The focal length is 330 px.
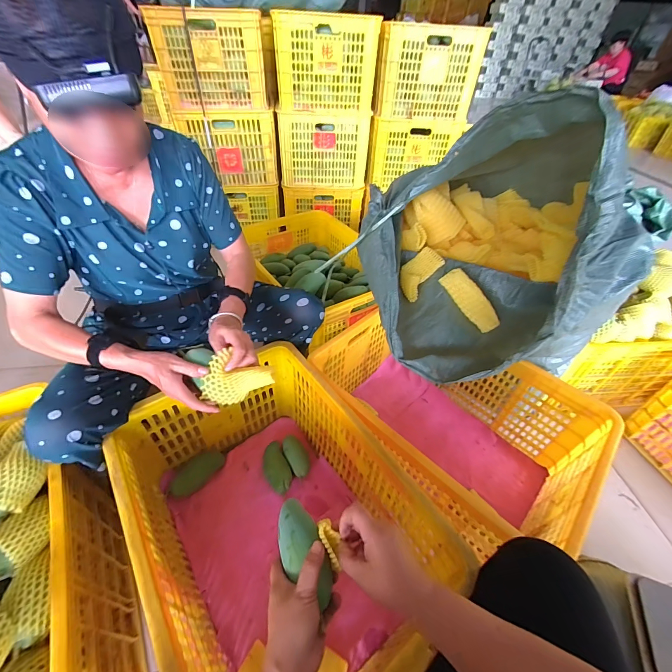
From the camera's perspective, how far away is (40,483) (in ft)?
1.799

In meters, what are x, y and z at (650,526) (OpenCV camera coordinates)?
(0.831, 0.504, 0.860)

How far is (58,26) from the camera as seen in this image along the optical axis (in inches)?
15.03

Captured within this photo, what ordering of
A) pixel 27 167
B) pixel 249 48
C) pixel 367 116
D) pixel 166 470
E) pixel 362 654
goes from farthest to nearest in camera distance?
pixel 367 116
pixel 249 48
pixel 166 470
pixel 362 654
pixel 27 167

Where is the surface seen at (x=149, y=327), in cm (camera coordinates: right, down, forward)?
(-42.3, -1.9, 73.8)

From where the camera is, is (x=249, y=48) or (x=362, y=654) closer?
(x=362, y=654)

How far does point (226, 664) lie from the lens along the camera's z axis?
23.70 inches

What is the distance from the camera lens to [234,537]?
774 mm

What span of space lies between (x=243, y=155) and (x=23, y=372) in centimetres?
132.4

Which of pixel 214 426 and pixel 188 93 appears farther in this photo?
pixel 188 93

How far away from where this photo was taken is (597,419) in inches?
29.61

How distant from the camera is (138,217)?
2.082 feet

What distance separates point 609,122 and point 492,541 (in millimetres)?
667

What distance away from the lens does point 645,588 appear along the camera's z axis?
0.563 m

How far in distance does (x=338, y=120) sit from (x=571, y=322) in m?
1.386

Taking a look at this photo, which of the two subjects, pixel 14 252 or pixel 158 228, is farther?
pixel 158 228

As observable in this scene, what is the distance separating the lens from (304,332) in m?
0.796

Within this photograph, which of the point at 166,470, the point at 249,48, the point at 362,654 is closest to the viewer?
the point at 362,654

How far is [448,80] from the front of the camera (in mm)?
1388

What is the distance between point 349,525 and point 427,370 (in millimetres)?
241

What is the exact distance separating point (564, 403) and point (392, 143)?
4.417 feet

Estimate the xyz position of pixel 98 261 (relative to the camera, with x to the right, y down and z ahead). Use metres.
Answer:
(-0.440, -0.138, 0.602)

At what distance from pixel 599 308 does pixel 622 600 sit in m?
0.519
